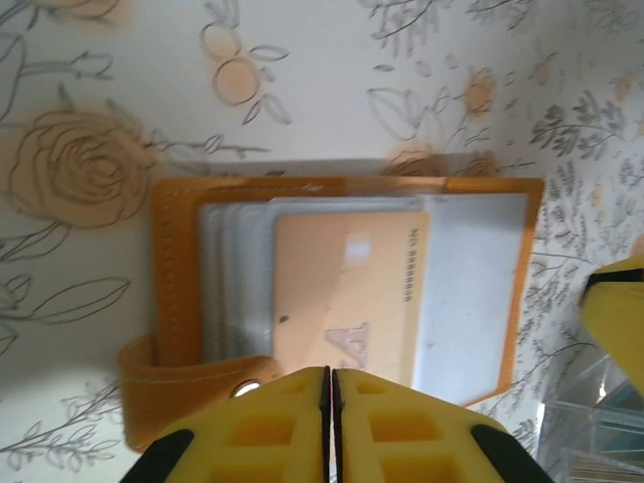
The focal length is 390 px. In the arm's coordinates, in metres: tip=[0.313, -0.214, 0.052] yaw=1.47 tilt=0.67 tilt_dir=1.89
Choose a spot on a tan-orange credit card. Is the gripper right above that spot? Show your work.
Tan-orange credit card: at (342, 292)
Where the gripper would land: (283, 348)
Error right in the image ≈ 0.021 m
Error up in the image ≈ 0.014 m
Image right, in the arm's axes = (cos(yaw), sin(yaw)) = (cos(1.47), sin(1.47)) = (0.101, 0.995)
Image up, in the arm's axes = (-sin(yaw), cos(yaw)) = (-0.995, 0.101)
Move = error right × image right + error up × image up = 0.021 × (0.101, 0.995) + 0.014 × (-0.995, 0.101) = (-0.012, 0.022) m
Target = tip + move = (0.313, -0.214) + (-0.012, 0.022) = (0.301, -0.192) m
Distance to move = √((-0.012)² + 0.022²) = 0.025 m
Lined up (within 0.02 m)? 0.025 ≥ 0.02, so no
